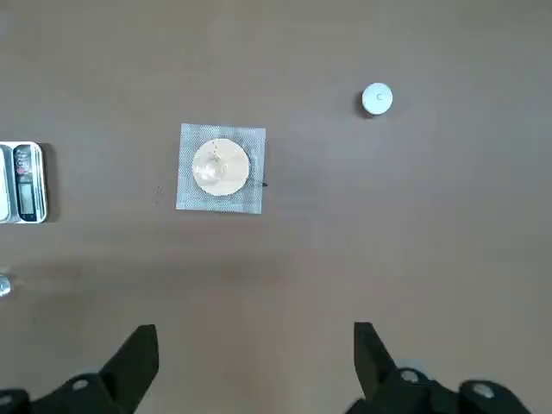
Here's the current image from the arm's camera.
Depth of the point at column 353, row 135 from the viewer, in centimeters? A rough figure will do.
Approximately 61cm.
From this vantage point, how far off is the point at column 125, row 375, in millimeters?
110mm from the camera.
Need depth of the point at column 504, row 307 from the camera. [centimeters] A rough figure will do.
It's about 63cm away.
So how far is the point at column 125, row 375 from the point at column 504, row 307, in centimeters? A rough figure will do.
I'd say 72cm.
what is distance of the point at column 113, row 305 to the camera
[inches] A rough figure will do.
Somewhere near 25in.
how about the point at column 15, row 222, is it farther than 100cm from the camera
no
